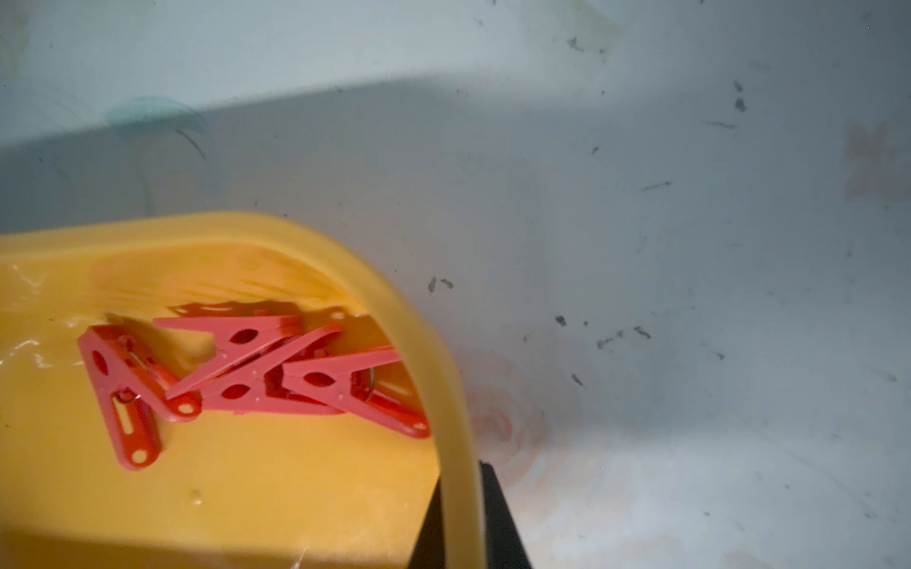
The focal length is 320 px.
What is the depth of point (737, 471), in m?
0.107
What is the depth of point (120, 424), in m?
0.129
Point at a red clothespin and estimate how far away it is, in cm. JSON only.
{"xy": [327, 378], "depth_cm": 11.5}
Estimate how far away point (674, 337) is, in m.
0.109
